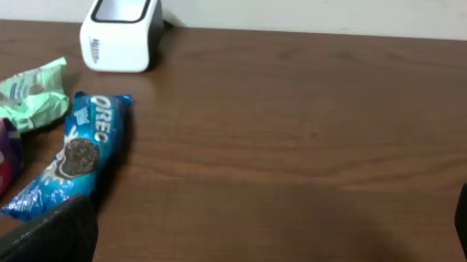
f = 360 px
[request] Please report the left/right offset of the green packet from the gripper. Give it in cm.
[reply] 23.9 left
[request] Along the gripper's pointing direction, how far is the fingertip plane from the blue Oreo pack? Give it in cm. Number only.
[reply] 19.9
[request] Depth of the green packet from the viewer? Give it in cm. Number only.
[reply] 35.5
